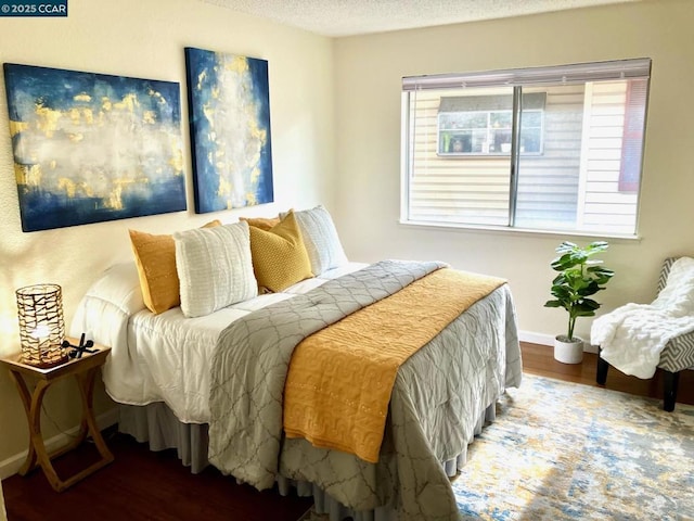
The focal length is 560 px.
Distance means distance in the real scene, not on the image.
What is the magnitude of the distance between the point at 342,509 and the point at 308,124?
10.0 feet

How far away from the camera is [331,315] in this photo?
97.6 inches

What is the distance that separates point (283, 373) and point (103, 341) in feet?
3.48

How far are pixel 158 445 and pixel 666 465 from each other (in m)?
2.43

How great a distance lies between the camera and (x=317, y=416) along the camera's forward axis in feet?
6.88

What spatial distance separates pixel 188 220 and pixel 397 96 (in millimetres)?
2037

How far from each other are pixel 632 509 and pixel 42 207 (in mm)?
2881

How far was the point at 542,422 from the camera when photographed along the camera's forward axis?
9.96 feet

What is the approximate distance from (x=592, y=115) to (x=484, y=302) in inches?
73.4

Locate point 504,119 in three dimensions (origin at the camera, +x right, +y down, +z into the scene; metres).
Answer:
(1.18, -1.05, 4.20)

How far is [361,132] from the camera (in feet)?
15.4

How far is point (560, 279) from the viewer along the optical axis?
379 centimetres

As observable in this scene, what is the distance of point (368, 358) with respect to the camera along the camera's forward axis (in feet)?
6.88

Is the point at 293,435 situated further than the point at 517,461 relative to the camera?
No

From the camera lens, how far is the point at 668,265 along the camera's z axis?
3.65 m

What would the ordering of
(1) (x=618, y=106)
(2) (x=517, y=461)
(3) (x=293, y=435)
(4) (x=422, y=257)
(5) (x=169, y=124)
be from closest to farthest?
(3) (x=293, y=435) < (2) (x=517, y=461) < (5) (x=169, y=124) < (1) (x=618, y=106) < (4) (x=422, y=257)

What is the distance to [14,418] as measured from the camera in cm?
262

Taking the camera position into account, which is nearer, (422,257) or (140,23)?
(140,23)

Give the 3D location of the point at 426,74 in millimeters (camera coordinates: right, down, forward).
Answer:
(613, -1430, 4324)

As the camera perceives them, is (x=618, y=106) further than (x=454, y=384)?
Yes

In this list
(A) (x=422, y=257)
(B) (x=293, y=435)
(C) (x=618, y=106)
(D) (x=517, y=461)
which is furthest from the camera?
(A) (x=422, y=257)

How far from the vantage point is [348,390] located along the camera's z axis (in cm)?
206

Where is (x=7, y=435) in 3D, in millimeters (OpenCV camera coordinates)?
(-1569, 808, 2596)
